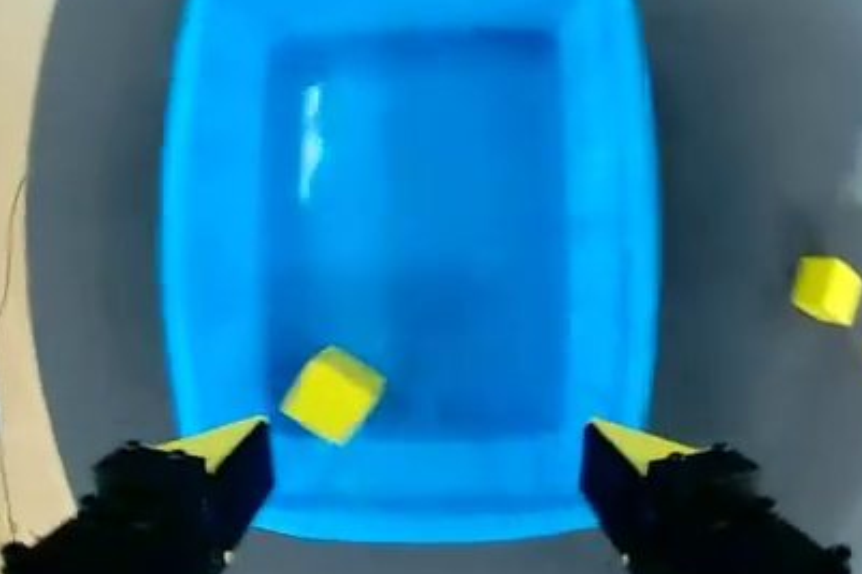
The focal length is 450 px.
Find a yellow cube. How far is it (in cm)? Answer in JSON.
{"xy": [334, 394], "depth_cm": 16.5}
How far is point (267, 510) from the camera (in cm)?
14.6
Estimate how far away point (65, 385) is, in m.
0.217
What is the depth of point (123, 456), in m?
0.071
